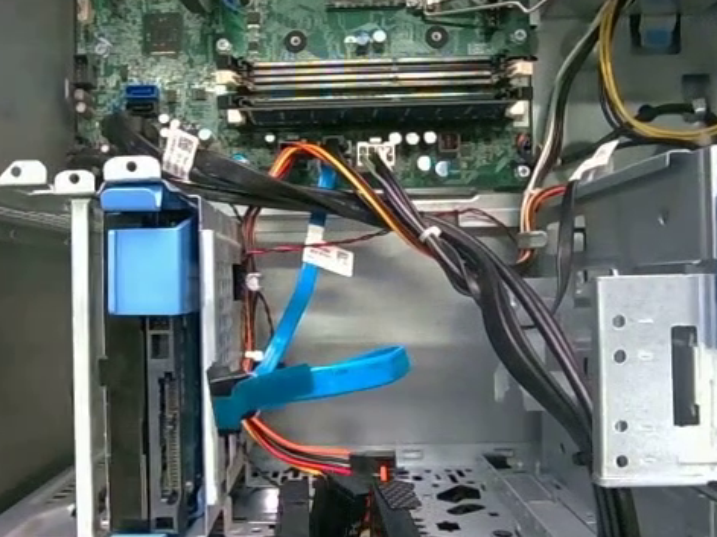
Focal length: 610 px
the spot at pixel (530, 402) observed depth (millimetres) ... 280
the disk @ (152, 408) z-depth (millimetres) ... 181
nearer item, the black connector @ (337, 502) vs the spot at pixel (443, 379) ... black connector @ (337, 502)
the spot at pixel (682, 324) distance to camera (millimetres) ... 180
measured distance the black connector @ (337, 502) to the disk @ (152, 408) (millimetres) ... 68
